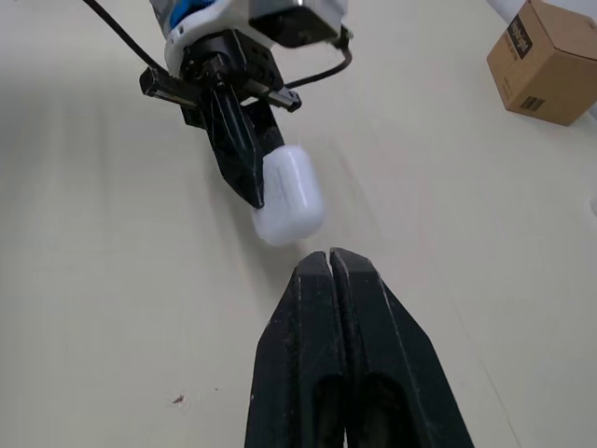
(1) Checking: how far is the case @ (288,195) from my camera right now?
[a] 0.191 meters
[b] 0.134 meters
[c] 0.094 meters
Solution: [a]
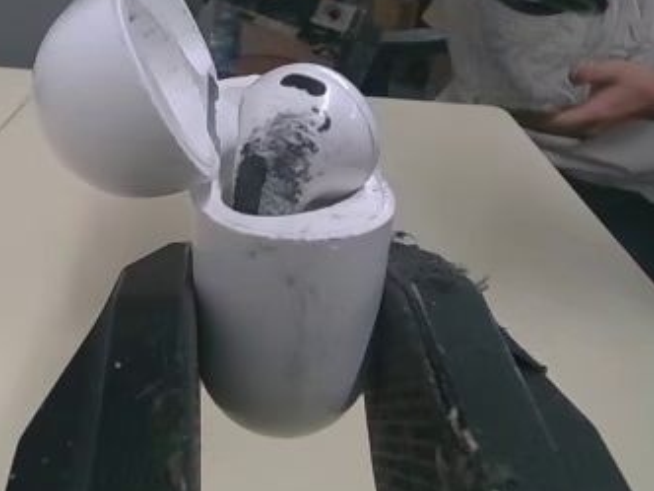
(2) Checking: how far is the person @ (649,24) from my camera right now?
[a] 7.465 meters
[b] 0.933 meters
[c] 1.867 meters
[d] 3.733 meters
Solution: [b]
